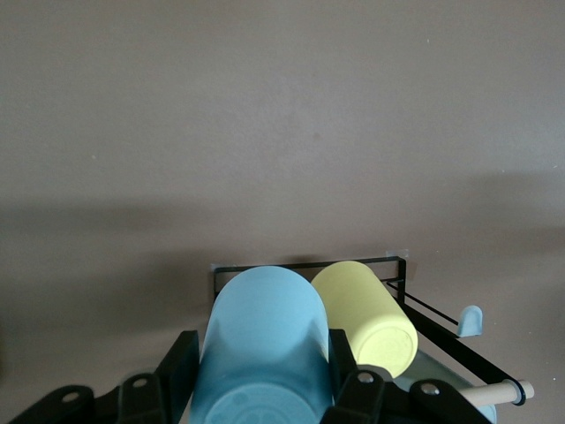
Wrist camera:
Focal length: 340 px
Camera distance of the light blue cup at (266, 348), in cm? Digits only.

13.4

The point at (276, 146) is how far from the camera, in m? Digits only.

0.368

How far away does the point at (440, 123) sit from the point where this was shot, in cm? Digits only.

41.4

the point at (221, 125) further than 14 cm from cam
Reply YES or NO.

YES.

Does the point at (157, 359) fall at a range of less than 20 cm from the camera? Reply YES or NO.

NO.

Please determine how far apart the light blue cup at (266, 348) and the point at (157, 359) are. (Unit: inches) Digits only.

11.4

